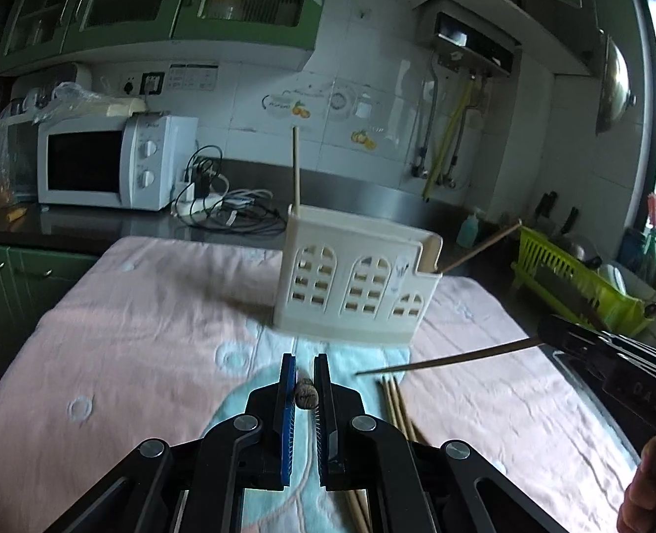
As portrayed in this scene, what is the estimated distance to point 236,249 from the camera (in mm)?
546

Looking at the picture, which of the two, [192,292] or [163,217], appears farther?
[163,217]

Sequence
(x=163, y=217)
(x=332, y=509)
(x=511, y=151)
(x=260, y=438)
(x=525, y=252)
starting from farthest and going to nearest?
1. (x=511, y=151)
2. (x=525, y=252)
3. (x=163, y=217)
4. (x=332, y=509)
5. (x=260, y=438)

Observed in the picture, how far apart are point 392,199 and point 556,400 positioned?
36.86 inches

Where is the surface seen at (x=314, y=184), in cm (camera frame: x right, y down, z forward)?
(-4.7, -29.3, 106.5)

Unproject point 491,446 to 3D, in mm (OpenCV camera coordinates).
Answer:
(179, 187, 249)

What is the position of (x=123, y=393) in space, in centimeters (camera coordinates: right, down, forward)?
(-18.2, 11.2, 20.9)

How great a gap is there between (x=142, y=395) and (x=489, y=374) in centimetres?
42.3

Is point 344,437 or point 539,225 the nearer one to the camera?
point 344,437

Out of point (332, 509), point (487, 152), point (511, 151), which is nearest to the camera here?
point (332, 509)

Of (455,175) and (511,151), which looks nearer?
(511,151)

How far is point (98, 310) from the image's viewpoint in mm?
291

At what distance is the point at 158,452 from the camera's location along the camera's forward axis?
0.057 meters

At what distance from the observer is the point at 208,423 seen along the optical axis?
215 millimetres

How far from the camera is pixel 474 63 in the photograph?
2.784 ft

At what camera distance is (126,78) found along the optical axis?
0.751 metres

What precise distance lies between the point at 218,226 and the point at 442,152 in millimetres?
885

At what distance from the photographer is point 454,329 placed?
457mm

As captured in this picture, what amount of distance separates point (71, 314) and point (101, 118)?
0.563 m

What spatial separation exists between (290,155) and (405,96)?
49.2cm

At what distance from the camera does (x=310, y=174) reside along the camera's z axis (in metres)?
1.051

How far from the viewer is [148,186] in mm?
633

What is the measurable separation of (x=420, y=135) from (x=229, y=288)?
97.8 cm
